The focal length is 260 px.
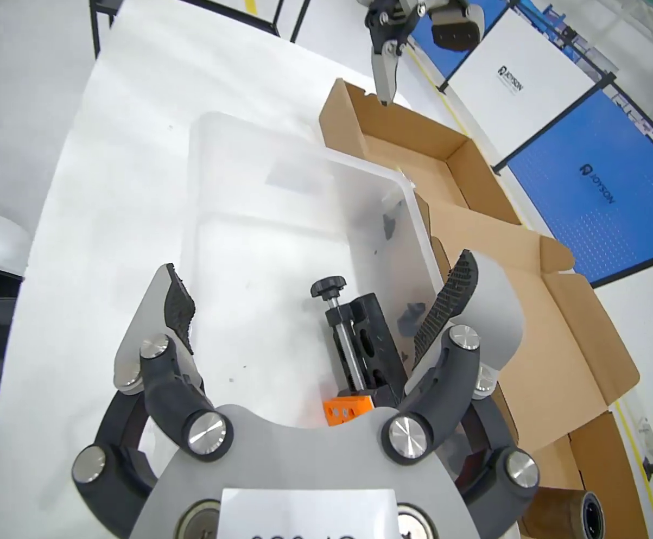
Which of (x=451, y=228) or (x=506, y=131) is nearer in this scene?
(x=451, y=228)

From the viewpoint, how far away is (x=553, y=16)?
2833mm

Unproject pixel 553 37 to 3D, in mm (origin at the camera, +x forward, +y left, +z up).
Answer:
(2122, -2091, 2129)

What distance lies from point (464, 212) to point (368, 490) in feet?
1.157

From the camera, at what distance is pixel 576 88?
188.1 cm

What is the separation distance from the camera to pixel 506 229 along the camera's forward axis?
14.92 inches

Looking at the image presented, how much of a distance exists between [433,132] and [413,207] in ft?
1.131

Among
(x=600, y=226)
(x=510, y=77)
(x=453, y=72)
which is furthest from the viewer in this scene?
(x=453, y=72)

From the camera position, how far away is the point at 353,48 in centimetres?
241.6

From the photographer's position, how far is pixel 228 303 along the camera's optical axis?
0.223 meters

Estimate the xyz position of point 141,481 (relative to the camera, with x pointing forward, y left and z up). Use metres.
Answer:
(0.063, 0.047, -0.054)

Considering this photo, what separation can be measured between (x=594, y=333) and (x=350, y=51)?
2.961 meters

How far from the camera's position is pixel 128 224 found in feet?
0.696

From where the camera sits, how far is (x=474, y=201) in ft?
1.662

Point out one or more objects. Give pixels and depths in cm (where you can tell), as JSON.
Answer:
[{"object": "black screw clamp", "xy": [366, 334], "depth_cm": 20.6}, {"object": "orange block", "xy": [346, 409], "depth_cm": 19.3}, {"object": "clear plastic bin", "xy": [287, 141]}]

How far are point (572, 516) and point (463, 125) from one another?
327.1cm

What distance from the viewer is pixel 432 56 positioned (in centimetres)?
308.2
